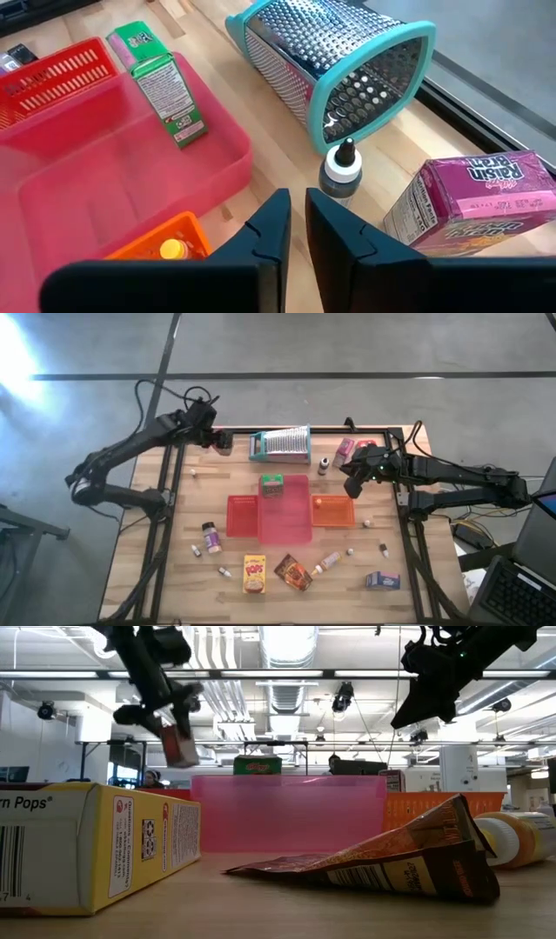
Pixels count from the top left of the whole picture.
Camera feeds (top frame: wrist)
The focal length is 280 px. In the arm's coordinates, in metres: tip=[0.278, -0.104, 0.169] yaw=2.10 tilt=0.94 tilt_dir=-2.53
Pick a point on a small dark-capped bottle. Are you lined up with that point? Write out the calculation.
Small dark-capped bottle: pixel (340, 169)
Spot straight below the gripper: (310, 280)
Gap right in the image ≈ 0.028 m
Gap up in the image ≈ 0.061 m
Image right, in the arm's axes = (cos(yaw), sin(yaw)) = (cos(2.10), sin(2.10)) = (-0.505, 0.863)
Image up, in the arm's axes = (-sin(yaw), cos(yaw)) = (-0.863, -0.505)
Move = gap right · image right + gap up · image up = 0.028 · (-0.505, 0.863) + 0.061 · (-0.863, -0.505) = (-0.067, -0.007) m
Goal = tip + move = (0.278, -0.104) + (-0.067, -0.007) = (0.211, -0.111) m
Distance to move = √((-0.067)² + (-0.007)²) = 0.067 m
Lined up (within 0.02 m)? 0.067 ≥ 0.02, so no
